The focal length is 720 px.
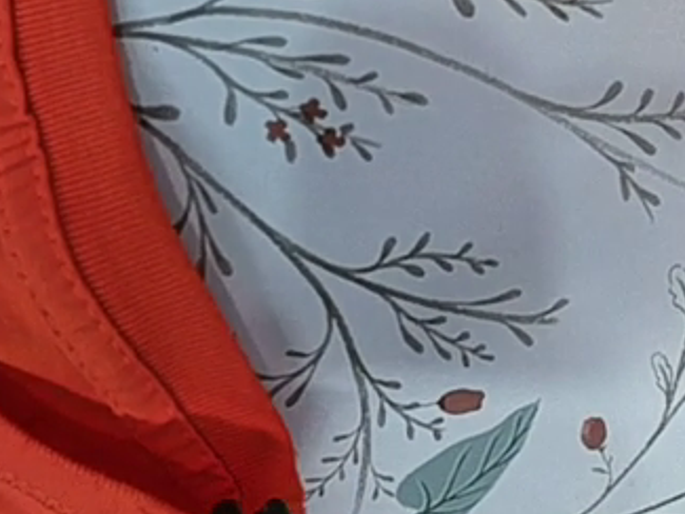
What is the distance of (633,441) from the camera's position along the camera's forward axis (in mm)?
140

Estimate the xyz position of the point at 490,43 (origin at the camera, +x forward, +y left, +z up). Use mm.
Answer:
(113, -25, 34)

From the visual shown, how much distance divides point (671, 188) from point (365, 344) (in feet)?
0.21

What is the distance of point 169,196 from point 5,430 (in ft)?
0.17

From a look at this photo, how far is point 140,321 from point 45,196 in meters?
0.03

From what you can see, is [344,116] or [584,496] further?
[584,496]

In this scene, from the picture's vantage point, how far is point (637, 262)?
0.13 metres

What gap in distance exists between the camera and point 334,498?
0.447ft

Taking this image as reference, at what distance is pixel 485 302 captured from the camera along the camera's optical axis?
127 millimetres

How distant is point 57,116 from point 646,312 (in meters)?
0.11

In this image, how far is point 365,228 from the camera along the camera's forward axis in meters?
0.12

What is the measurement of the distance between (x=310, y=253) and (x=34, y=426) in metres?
0.06

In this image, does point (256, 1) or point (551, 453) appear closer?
point (256, 1)

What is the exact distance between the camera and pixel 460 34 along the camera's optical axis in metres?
0.11

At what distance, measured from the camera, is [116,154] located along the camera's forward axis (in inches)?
4.27

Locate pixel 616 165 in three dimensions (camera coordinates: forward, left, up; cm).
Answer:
(12.2, -4.9, 1.5)

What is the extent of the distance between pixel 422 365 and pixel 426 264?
0.063 ft

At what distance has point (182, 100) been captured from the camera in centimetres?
11.1

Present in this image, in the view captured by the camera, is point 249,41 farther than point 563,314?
No

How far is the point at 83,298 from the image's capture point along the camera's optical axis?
111 mm

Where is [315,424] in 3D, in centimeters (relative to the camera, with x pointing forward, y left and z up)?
(13.1, 0.5, -3.1)
